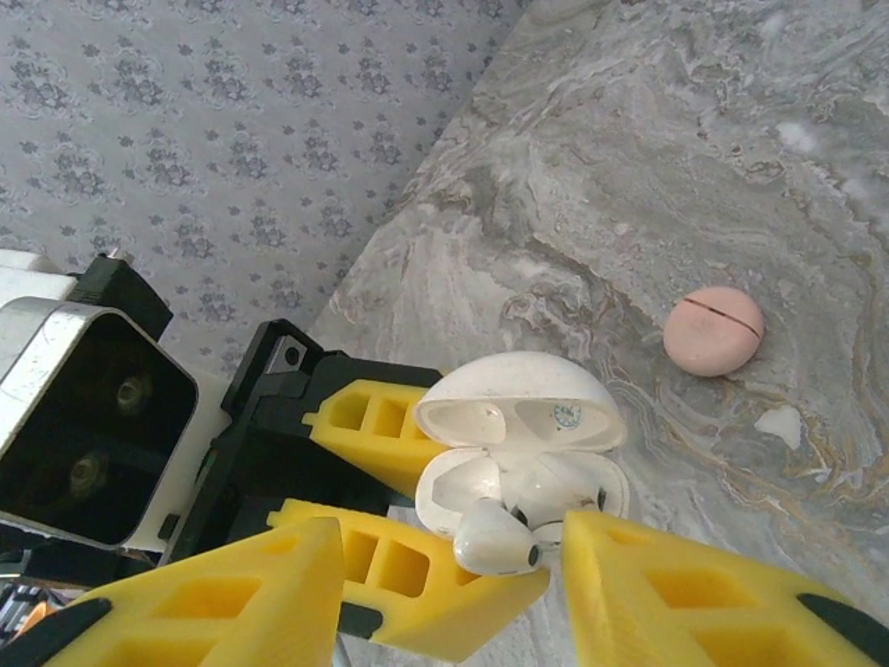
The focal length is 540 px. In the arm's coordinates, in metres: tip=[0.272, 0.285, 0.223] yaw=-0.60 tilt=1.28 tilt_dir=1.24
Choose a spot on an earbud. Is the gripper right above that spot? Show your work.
Earbud: pixel (495, 545)
Going straight down, the gripper lands at: (492, 555)
Gap right in the picture ~ 0.000 m
Gap up in the picture ~ 0.001 m
Picture right, in the arm's axes = (cos(yaw), sin(yaw)) = (cos(-0.60), sin(-0.60)) = (0.825, -0.565)
Picture up, in the arm's axes = (-sin(yaw), cos(yaw)) = (0.565, 0.825)
Move = gap right * picture right + gap up * picture up = 0.000 * (0.825, -0.565) + 0.001 * (0.565, 0.825) = (0.001, 0.001) m
Target = tip + move = (0.272, 0.285) + (0.001, 0.001) = (0.273, 0.286) m
Length of the move = sqrt(0.001**2 + 0.001**2) = 0.001 m
Lined up (within 0.02 m)? 0.001 < 0.02, so yes
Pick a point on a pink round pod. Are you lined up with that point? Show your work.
Pink round pod: pixel (714, 330)
Going straight down, the gripper lands at: (492, 555)
Gap right in the picture ~ 0.024 m
Gap up in the picture ~ 0.149 m
Picture right, in the arm's axes = (cos(yaw), sin(yaw)) = (cos(-0.60), sin(-0.60)) = (0.825, -0.565)
Picture up, in the arm's axes = (-sin(yaw), cos(yaw)) = (0.565, 0.825)
Move = gap right * picture right + gap up * picture up = 0.024 * (0.825, -0.565) + 0.149 * (0.565, 0.825) = (0.104, 0.109) m
Target = tip + move = (0.272, 0.285) + (0.104, 0.109) = (0.376, 0.394) m
Length of the move = sqrt(0.104**2 + 0.109**2) = 0.151 m
Lined up (within 0.02 m)? 0.151 >= 0.02, so no
